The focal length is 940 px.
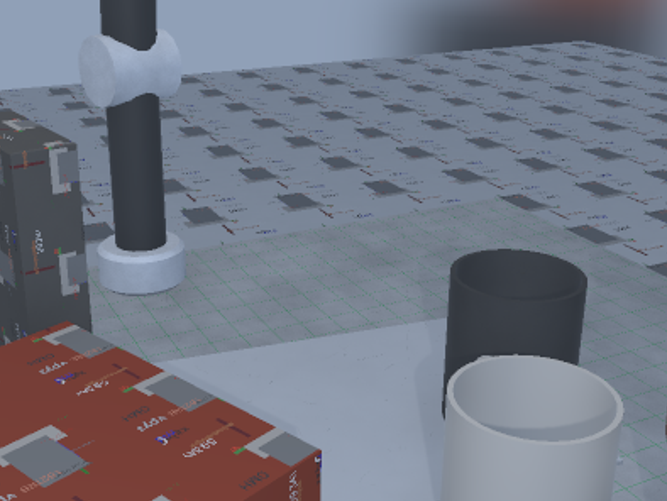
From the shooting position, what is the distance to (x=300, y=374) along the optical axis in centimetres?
65.4

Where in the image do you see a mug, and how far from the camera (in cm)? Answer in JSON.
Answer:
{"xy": [523, 484], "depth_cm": 44.2}

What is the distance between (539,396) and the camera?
516 mm

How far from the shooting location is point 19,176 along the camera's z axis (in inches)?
19.51

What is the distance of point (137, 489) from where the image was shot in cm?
39.2

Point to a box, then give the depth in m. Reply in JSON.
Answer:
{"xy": [22, 225], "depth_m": 0.505}

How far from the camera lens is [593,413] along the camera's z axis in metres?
0.495
